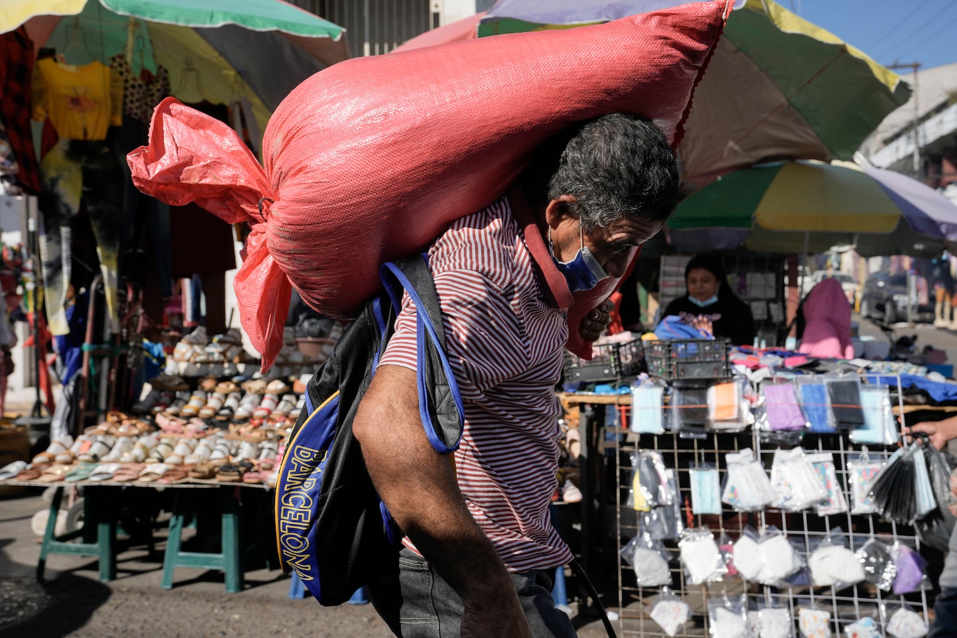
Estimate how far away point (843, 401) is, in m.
3.809
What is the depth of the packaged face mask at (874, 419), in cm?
378.7
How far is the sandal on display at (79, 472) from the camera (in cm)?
445.7
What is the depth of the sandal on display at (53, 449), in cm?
467.2
